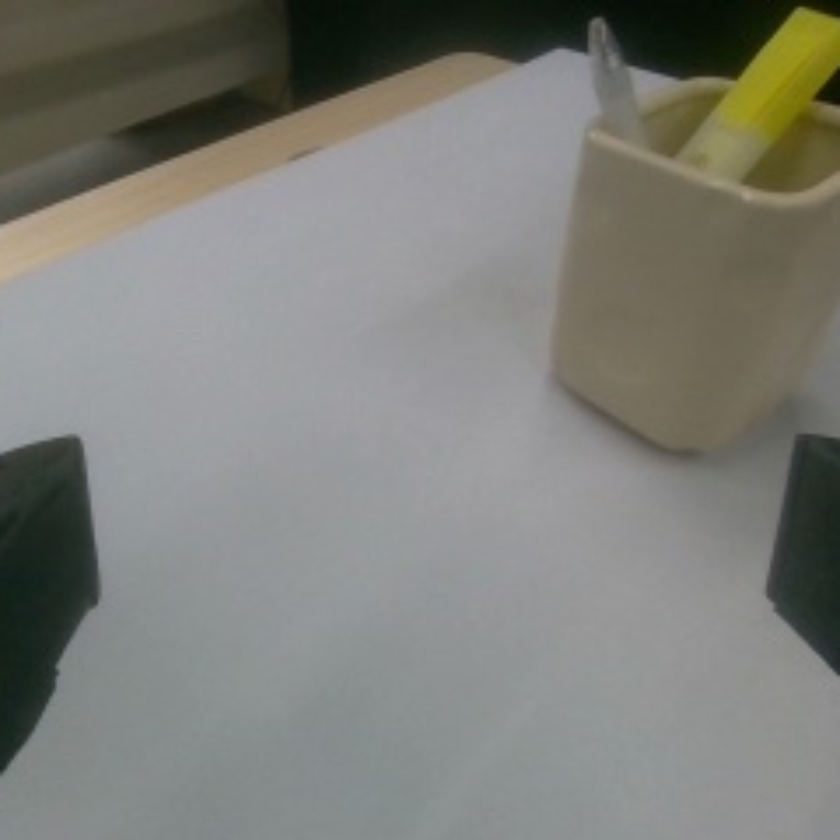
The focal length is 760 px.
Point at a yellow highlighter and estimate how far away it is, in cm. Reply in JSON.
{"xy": [813, 43], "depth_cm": 24.4}
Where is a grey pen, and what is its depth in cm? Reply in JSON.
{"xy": [607, 61], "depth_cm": 23.6}
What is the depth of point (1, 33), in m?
1.328
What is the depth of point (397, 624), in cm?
24.0
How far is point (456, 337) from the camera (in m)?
0.344
